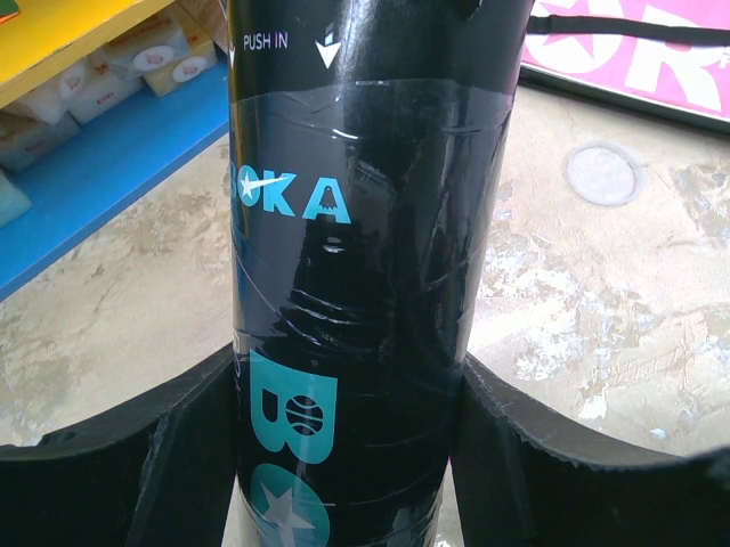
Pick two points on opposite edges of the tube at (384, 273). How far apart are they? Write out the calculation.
True size ≈ 5.6 cm
Edges: (233, 273), (480, 273)
Size in the image = 480 - 233 = 247 px
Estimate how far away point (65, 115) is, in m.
0.380
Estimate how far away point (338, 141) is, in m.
0.079
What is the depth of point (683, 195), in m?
0.390
